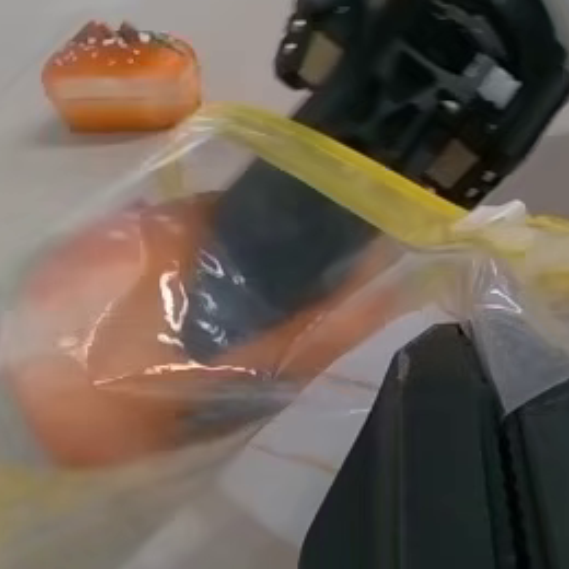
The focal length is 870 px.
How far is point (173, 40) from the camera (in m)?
0.40
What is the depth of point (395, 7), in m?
0.17
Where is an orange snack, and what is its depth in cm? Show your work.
Position in the image: (119, 79)
Endpoints: (42, 76), (198, 76)
Size in pixels = 198 - 42 = 156 px
Physical size ≈ 7.2 cm
Distance = focal length × physical size / size in pixels = 870 × 7.2 / 156 = 40.2 cm
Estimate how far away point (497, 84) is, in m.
0.18
